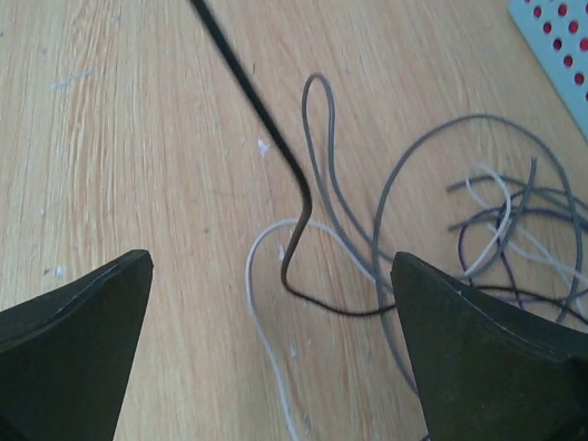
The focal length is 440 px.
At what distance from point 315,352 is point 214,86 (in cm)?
17.3

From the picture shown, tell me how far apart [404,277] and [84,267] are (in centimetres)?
16.5

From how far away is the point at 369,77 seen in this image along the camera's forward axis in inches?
11.67

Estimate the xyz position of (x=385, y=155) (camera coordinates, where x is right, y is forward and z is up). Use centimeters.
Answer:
(5.7, 27.5, 4.1)

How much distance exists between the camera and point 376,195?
10.37 inches

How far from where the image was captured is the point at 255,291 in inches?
9.12

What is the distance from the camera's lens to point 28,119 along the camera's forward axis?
9.81 inches

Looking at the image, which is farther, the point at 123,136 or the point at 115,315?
the point at 123,136

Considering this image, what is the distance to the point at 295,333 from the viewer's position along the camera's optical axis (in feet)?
0.743

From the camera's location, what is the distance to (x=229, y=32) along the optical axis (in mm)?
294

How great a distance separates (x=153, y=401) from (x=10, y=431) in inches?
5.67

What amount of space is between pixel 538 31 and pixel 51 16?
337 mm

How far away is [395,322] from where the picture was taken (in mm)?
236

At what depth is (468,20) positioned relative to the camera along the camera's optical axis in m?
0.330

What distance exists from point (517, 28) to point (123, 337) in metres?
0.354

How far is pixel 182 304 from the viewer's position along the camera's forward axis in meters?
0.224

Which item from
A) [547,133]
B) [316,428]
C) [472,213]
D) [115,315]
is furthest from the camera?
[547,133]

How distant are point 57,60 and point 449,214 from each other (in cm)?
26.1

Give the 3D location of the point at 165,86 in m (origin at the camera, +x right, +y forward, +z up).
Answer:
(-0.081, 0.271, 0.085)

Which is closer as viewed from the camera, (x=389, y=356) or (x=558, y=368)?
(x=558, y=368)

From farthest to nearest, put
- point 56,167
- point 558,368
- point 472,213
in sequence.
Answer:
point 472,213, point 56,167, point 558,368

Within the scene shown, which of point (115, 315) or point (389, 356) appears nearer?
point (115, 315)

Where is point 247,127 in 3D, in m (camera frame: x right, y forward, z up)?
(-0.029, 0.268, 0.057)
